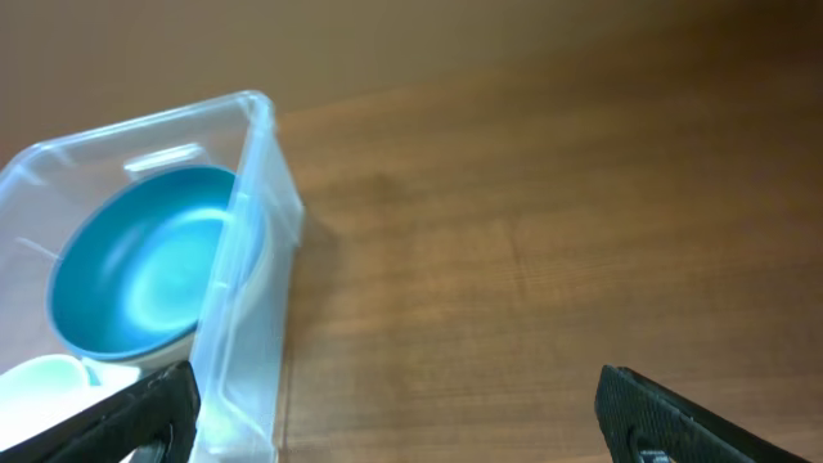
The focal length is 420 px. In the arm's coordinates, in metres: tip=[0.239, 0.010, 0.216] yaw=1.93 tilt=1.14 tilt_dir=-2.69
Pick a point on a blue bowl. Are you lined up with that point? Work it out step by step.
Blue bowl: pixel (133, 270)
Going straight down, the gripper lands: below the image
Error right in the image ≈ -0.326 m
Error up in the image ≈ 0.206 m
Image right, in the arm's axes = (cos(yaw), sin(yaw)) = (cos(1.93), sin(1.93)) = (-0.352, 0.936)
Image up, in the arm's axes = (-sin(yaw), cos(yaw)) = (-0.936, -0.352)
Move = error right × image right + error up × image up = -0.326 × (-0.352, 0.936) + 0.206 × (-0.936, -0.352) = (-0.078, -0.378) m
Goal = tip + move = (0.239, 0.010) + (-0.078, -0.378) = (0.161, -0.368) m
Distance to move = √((-0.078)² + (-0.378)²) = 0.386 m
Lined up (within 0.02 m)? 0.386 ≥ 0.02, so no
